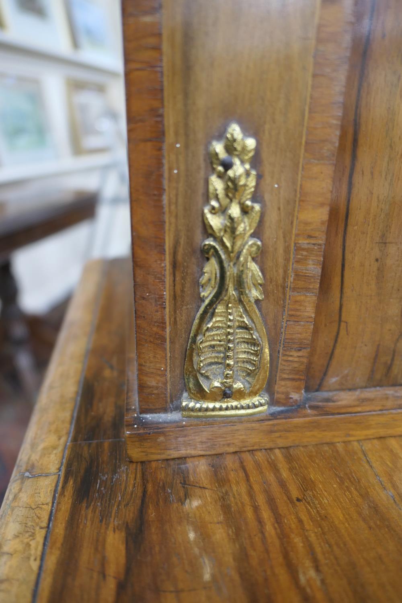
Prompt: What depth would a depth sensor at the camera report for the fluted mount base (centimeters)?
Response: 20.5

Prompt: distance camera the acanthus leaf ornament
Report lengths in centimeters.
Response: 18.9

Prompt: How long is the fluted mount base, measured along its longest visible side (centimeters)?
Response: 3.4

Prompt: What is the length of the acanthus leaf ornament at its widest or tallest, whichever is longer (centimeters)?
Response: 10.7

